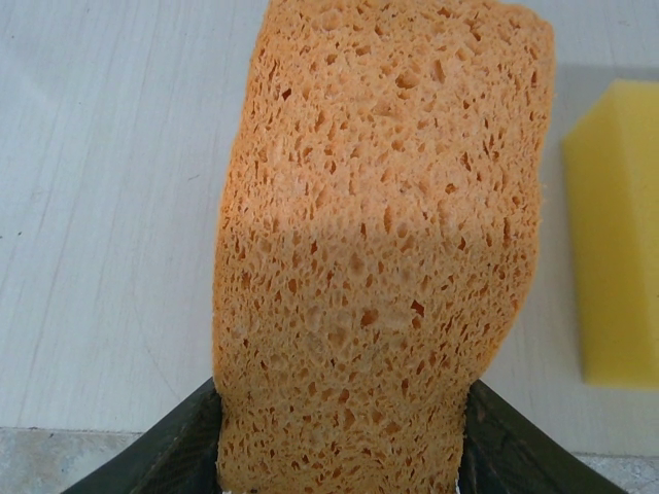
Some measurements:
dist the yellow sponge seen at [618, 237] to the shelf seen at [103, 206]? 0.16m
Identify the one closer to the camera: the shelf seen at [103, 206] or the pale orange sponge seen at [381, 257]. the pale orange sponge
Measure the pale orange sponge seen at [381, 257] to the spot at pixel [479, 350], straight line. 0.03m
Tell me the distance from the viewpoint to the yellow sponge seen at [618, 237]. 0.11m
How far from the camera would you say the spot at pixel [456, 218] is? 0.07m
